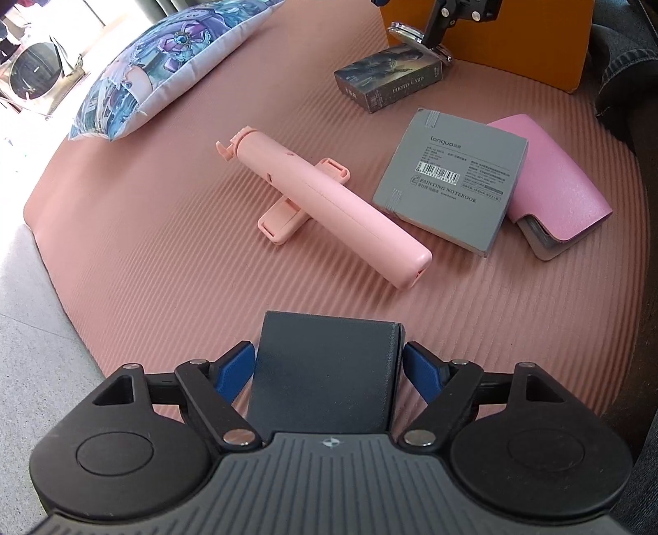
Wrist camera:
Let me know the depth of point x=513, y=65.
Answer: Roughly 209 millimeters from the viewpoint.
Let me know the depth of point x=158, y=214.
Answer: Roughly 276 millimeters from the viewpoint.
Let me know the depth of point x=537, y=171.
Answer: Roughly 157 millimeters from the viewpoint.
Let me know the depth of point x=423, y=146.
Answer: Roughly 179 millimeters from the viewpoint.
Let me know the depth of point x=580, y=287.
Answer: Roughly 144 millimeters from the viewpoint.
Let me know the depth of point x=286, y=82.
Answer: Roughly 298 millimeters from the viewpoint.
